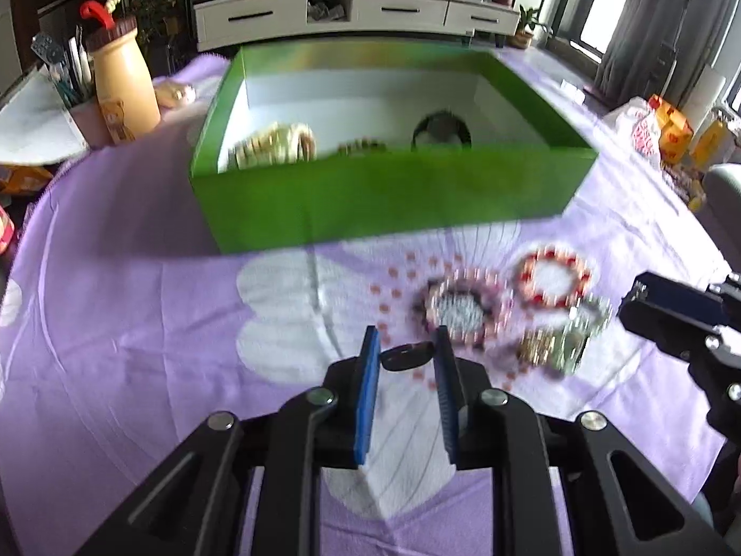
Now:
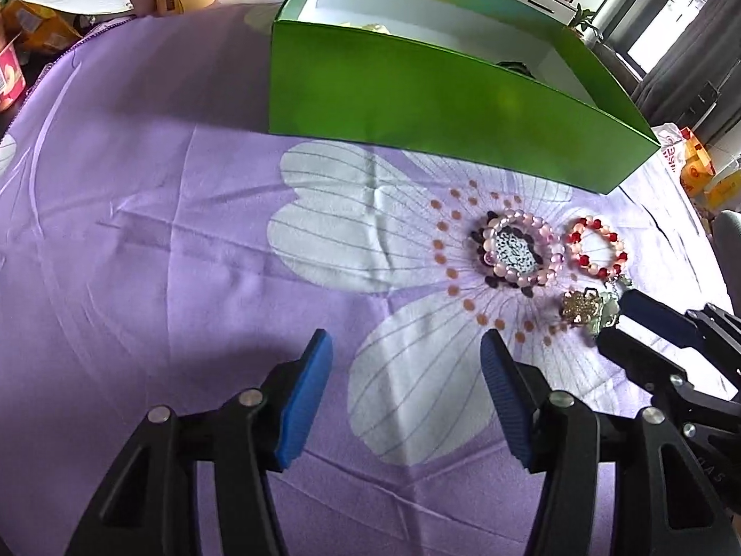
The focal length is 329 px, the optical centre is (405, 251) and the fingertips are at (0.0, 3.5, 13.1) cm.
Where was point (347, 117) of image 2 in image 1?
[285, 226]
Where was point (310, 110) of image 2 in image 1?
[251, 229]
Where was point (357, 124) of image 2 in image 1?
[295, 229]
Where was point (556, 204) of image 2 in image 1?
[502, 247]
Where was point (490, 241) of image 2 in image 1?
[432, 310]
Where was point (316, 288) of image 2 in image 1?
[282, 388]
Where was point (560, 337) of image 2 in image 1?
[521, 380]
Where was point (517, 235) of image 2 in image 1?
[461, 294]
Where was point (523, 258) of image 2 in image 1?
[470, 315]
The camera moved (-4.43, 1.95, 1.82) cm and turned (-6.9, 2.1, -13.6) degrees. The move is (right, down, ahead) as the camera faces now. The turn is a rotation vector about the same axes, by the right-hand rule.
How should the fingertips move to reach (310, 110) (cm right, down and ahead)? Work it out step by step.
Match in image 1: (251, 229)
Lens distortion: too large to triangulate
Depth by eye ≈ 15.8 cm
Right of the camera ≈ -5.1 cm
Down from the camera ≈ -7.5 cm
Offset = (right, down, depth) - fingertips = (-5.1, -7.5, 15.8) - (0.0, 3.5, 13.1) = (-5.1, -11.0, 2.7) cm
Is that point where the fingertips would close? no
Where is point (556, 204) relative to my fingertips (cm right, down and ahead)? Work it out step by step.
Match in image 1: (502, 247)
Lens distortion: too large to triangulate
Depth by eye ≈ 21.9 cm
Right of the camera ≈ 11.0 cm
Down from the camera ≈ -3.4 cm
Offset = (right, down, depth) - fingertips = (11.0, -3.4, 21.9) - (0.0, 3.5, 13.1) = (11.0, -6.9, 8.8) cm
Is that point where the fingertips would close? no
